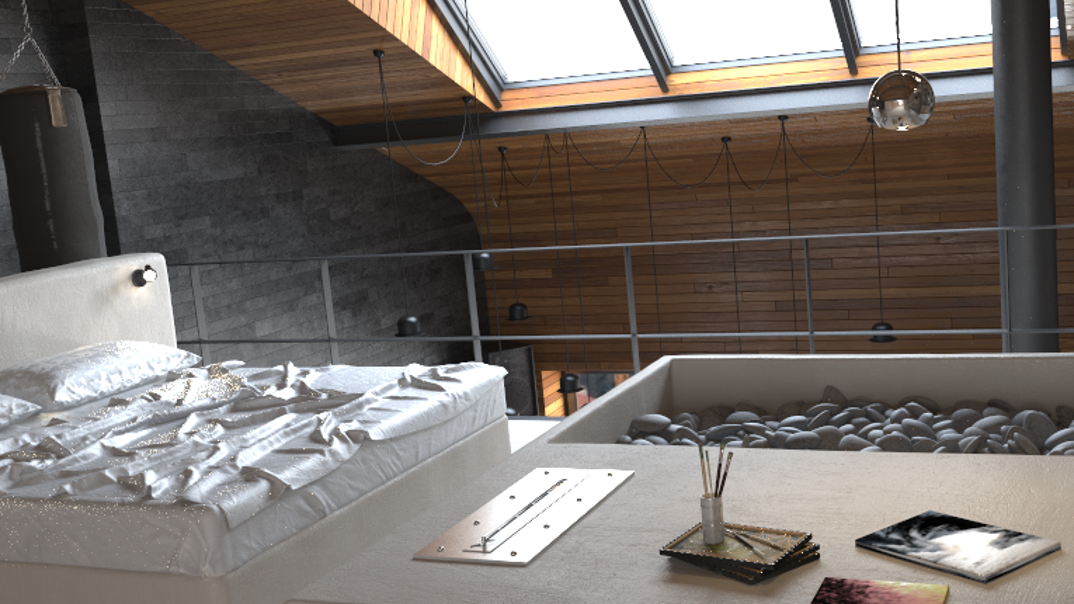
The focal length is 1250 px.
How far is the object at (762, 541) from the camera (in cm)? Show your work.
Endpoints: (725, 525), (782, 556)
Physical size ~ 14.4 cm
Size in the image = sqrt((782 - 725)**2 + (556 - 525)**2) = 65 px
Distance = focal length * physical size / size in the image = 1250 * 14.4 / 65 = 276.9 cm
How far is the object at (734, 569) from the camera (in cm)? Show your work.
Endpoints: (669, 556), (817, 548)
Physical size ~ 33.0 cm
Size in the image = sqrt((817 - 669)**2 + (556 - 548)**2) = 148 px
Distance = focal length * physical size / size in the image = 1250 * 33.0 / 148 = 278.7 cm
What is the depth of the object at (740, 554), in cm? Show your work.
Endpoints: (662, 552), (810, 534)
Physical size ~ 33.1 cm
Size in the image = sqrt((810 - 662)**2 + (552 - 534)**2) = 149 px
Distance = focal length * physical size / size in the image = 1250 * 33.1 / 149 = 277.7 cm
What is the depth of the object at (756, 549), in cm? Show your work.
Endpoints: (675, 540), (818, 558)
Physical size ~ 31.9 cm
Size in the image = sqrt((818 - 675)**2 + (558 - 540)**2) = 144 px
Distance = focal length * physical size / size in the image = 1250 * 31.9 / 144 = 276.9 cm
